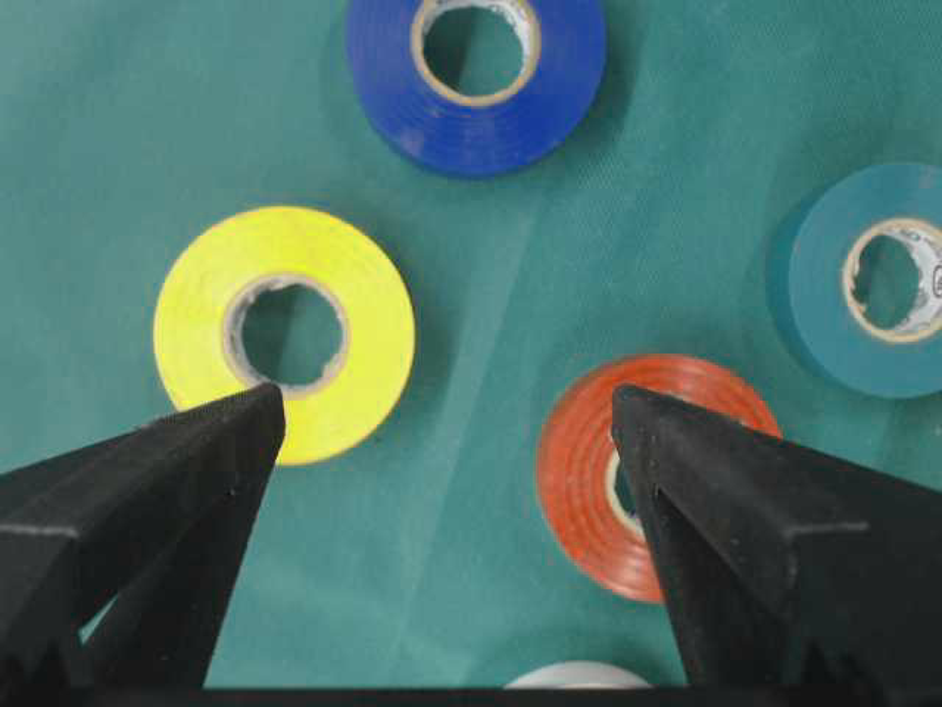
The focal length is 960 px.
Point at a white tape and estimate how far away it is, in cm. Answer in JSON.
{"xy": [576, 676], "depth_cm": 28.4}
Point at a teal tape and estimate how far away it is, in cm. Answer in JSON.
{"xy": [867, 287], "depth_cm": 28.9}
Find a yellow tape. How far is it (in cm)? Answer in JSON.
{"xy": [284, 332], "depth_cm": 28.2}
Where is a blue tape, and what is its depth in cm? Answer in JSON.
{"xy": [476, 67], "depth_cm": 27.7}
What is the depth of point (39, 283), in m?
0.275
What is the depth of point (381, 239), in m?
0.282
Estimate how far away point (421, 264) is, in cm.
28.3
